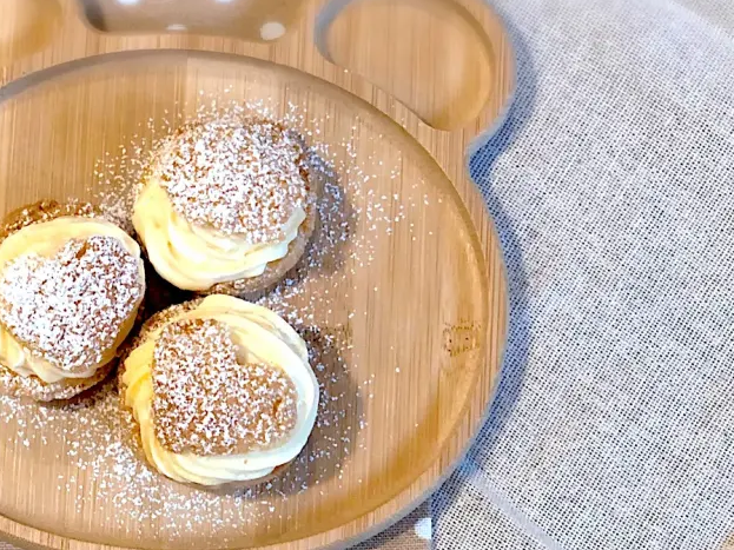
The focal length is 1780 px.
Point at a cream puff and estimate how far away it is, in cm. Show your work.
Location: (219, 392)
Edge pixels: (141, 333), (299, 451)
Size in pixels = √((299 - 141)² + (451 - 333)²) = 197 px
Physical size ≈ 4.7 cm
Depth = focal length · physical size / size in pixels = 1780 · 4.7 / 197 = 42.5 cm
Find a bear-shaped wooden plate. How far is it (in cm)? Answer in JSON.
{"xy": [91, 143], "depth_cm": 46.2}
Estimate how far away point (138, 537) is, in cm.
44.2
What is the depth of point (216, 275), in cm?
43.7
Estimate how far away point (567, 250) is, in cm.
45.8
